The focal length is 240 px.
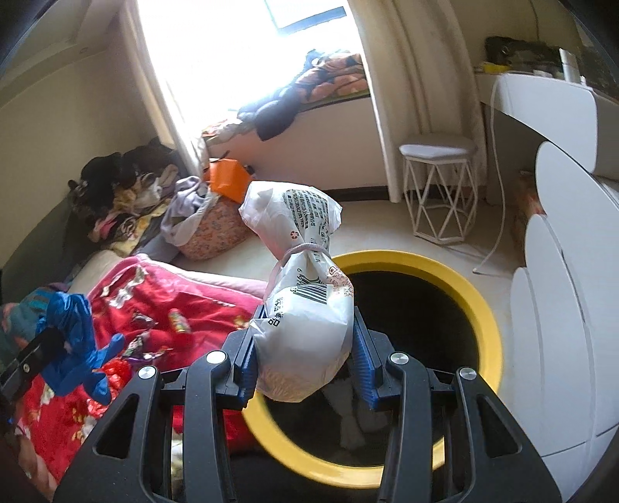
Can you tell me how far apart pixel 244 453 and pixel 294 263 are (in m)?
0.25

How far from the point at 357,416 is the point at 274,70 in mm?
1900

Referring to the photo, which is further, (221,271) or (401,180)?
(221,271)

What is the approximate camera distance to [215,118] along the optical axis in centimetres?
172.8

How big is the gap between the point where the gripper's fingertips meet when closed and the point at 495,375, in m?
0.18

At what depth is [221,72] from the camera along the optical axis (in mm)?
1554

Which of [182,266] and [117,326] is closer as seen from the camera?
[117,326]

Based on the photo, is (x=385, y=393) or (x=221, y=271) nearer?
(x=385, y=393)

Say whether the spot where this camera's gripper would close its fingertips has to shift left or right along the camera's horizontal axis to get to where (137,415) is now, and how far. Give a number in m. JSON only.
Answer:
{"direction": "left", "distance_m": 0.049}

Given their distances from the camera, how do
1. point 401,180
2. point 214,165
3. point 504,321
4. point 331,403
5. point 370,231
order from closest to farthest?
1. point 331,403
2. point 504,321
3. point 401,180
4. point 370,231
5. point 214,165

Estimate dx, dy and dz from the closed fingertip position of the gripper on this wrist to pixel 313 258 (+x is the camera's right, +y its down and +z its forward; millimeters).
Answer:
(2, -34, 7)

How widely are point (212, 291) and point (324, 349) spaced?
350mm

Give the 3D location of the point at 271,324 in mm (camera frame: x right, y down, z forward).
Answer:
(-14, 27, 89)

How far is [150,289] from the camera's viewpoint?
43.3 cm

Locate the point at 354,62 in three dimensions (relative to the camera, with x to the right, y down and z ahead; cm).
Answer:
(24.3, -99.5, 91.4)

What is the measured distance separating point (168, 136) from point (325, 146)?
4.155 ft

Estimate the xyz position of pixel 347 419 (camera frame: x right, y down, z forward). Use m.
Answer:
(0.067, 0.276, 0.323)

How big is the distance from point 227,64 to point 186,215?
1.40 m

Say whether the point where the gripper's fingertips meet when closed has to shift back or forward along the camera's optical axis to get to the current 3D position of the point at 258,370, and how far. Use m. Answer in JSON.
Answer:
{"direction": "back", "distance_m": 0.037}

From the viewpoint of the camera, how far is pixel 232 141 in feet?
5.04

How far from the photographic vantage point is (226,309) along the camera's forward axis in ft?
1.11

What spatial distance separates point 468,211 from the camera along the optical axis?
3.162 feet

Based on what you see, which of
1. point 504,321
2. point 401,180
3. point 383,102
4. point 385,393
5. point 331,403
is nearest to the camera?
point 385,393

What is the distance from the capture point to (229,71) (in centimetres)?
152.4

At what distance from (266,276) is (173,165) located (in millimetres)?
1274

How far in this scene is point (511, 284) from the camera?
2.170 ft

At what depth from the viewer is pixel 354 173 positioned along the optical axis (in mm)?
1385
